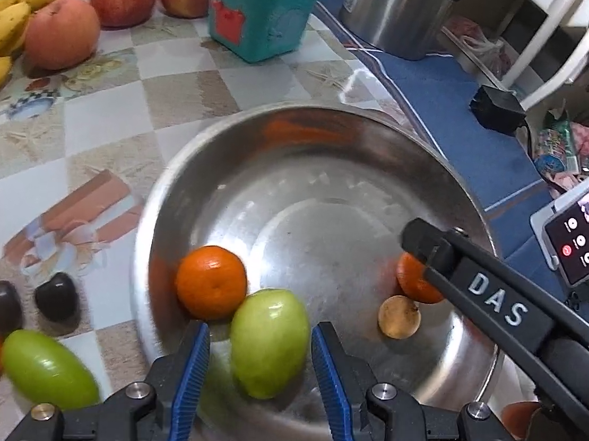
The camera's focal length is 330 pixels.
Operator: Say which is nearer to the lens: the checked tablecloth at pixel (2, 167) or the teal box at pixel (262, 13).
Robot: checked tablecloth
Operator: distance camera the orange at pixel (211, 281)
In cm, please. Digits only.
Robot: 14.8
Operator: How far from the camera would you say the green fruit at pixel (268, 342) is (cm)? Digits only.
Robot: 13.8
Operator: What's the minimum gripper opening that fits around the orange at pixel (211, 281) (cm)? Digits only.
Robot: 3.5
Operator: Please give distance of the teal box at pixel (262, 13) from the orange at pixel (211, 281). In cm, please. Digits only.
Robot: 20.6
